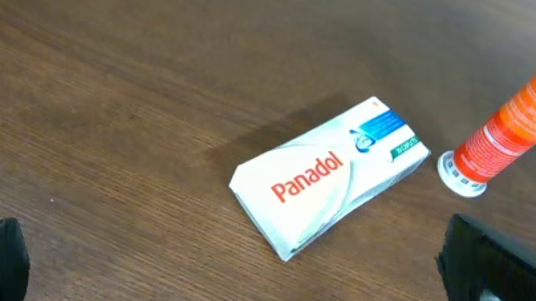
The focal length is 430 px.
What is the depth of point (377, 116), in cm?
27.9
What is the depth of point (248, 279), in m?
0.22
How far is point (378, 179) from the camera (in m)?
0.25
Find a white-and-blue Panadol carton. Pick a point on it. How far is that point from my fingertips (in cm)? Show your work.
Where the fingertips would meet: pixel (233, 240), depth ≈ 9.5 cm
White-and-blue Panadol carton: pixel (300, 186), depth ≈ 23.0 cm
Forward = object depth − fingertip depth = 23.0 − 9.5 = 13.5 cm
Right of the fingertips ≈ 3.4 cm
Down from the fingertips ≈ 1.9 cm
Distance = √(forward² + right² + down²) = √(13.5² + 3.4² + 1.9²) = 14.1 cm
